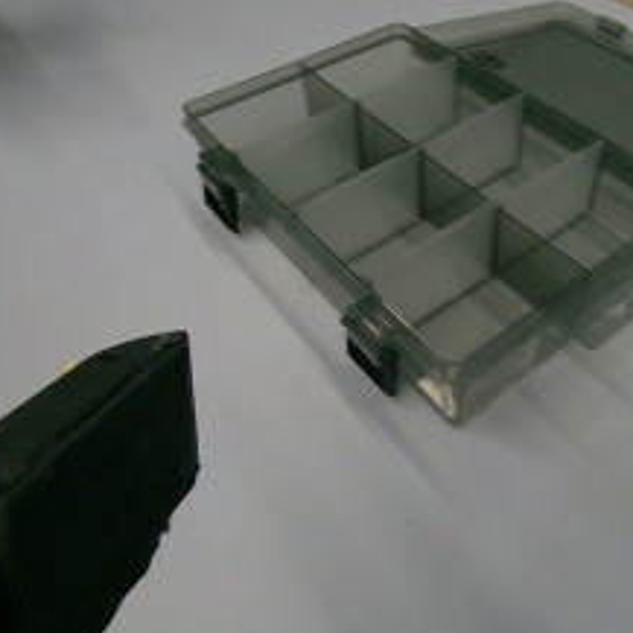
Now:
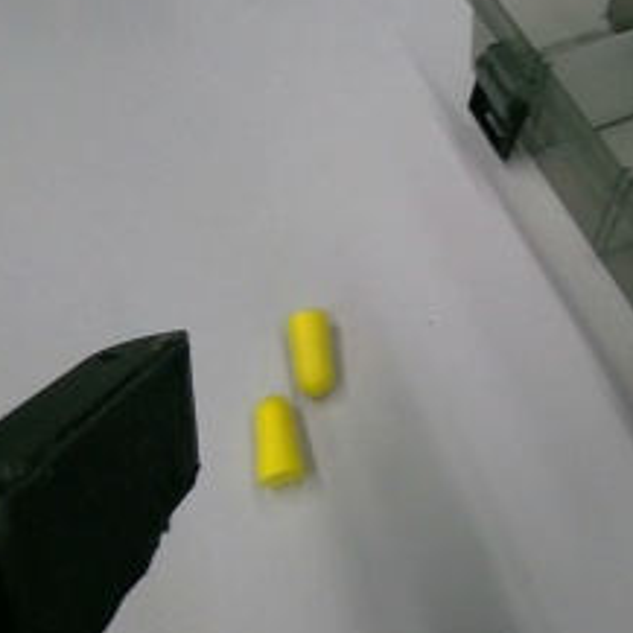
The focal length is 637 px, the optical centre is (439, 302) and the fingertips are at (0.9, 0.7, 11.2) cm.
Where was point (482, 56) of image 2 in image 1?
[199, 164]
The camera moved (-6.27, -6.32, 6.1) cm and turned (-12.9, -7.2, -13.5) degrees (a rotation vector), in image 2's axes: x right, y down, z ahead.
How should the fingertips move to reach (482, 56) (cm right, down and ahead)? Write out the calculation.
In image 1: (199, 164)
Lens distortion: small
With the camera's turn undone = (199, 164) rotated by (12.9, 7.2, 13.5) degrees = (327, -35)
Disparity in x = 327 − 482 = -155 px
Pixels from centre = 327 − 439 = -112 px
Depth = (focal length × move right − pixels from centre × move ahead) / disparity = (637 × (-6.27) − (-112) × 6.1) / (-155) = (-3993.99 − (-683.2)) / (-155) = -3310.79 / (-155) = 21.4 cm
Right of the camera = (x − centre x) × depth / focal length = (482 − 439) × 21.4 / 637 = 1.4 cm
Down from the camera = (y − centre y) × depth / focal length = (56 − 302) × 21.4 / 637 = -8.3 cm
From the fingertips = (right, down, depth) − fingertips = (1.4, -8.3, 21.4) − (0.9, 0.7, 11.2) = (0.5, -9.0, 10.2) cm
If I closed now, would that point be between the fingertips? no
